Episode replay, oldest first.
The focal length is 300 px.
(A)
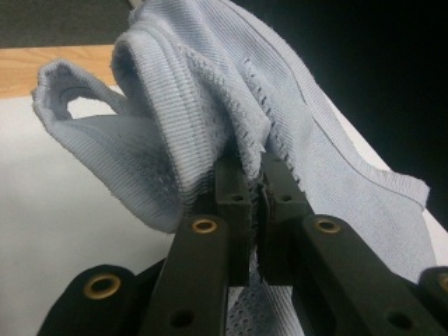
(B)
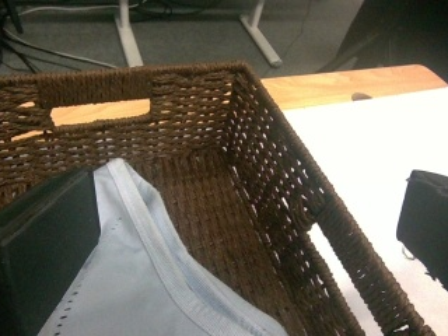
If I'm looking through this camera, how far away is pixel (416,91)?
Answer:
Around 58.2 cm.
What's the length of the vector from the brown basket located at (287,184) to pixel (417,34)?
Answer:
Around 135.2 cm.
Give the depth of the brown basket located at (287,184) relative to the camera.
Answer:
Around 24.3 cm.
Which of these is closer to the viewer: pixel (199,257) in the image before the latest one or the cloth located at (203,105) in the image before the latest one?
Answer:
Pixel (199,257) in the image before the latest one.
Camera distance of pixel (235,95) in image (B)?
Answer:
Around 29.3 cm.
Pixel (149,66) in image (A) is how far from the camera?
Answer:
Around 9.4 cm.
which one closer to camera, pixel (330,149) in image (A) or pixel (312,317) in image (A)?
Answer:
Pixel (312,317) in image (A).
